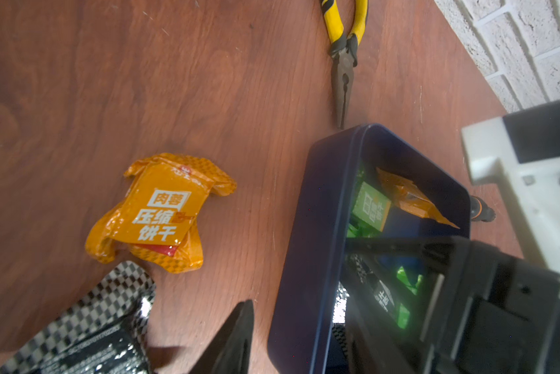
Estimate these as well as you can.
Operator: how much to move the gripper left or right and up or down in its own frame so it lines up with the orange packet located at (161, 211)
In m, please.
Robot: The gripper should go 0.072 m to the left and 0.023 m up.
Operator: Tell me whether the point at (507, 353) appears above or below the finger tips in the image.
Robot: In the image, the point at (507, 353) is below the finger tips.
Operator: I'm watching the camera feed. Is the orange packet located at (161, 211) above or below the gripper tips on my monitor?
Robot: The orange packet located at (161, 211) appears above the gripper tips in the photo.
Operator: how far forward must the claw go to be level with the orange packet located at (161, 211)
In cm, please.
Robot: 3.3 cm from the fingertips.
